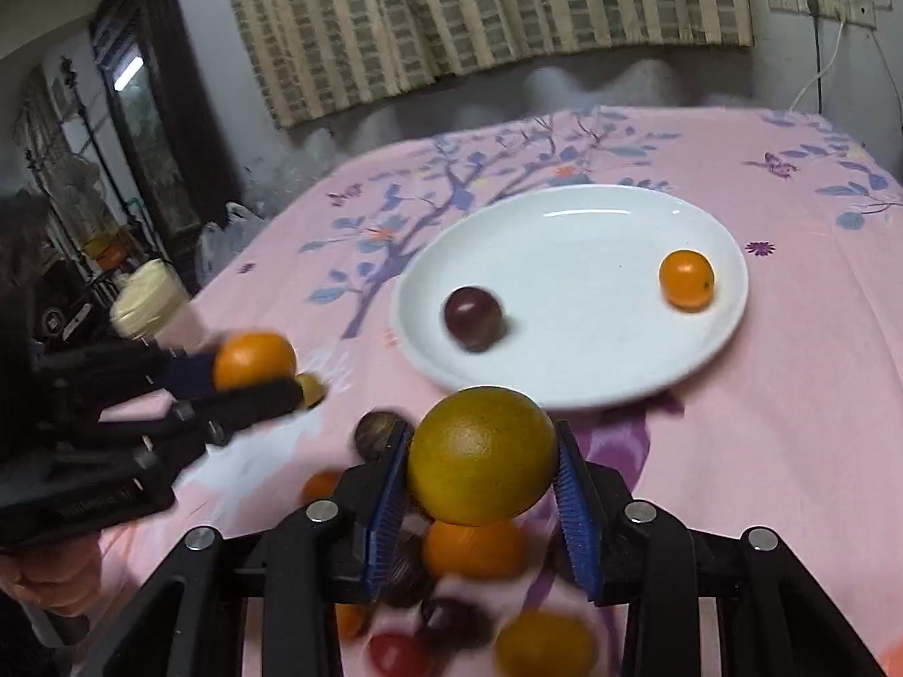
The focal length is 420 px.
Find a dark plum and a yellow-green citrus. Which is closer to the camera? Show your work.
Dark plum: pixel (473, 318), depth: about 26.7 cm
Yellow-green citrus: pixel (480, 455), depth: about 9.5 cm
Comparison: 9.5 < 26.7
Closer: yellow-green citrus
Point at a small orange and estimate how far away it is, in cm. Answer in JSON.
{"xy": [686, 279], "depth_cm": 24.6}
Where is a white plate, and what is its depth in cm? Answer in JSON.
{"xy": [719, 331], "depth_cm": 21.1}
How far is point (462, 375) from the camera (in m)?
0.266
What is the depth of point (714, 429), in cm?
19.5
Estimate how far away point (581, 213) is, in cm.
37.2
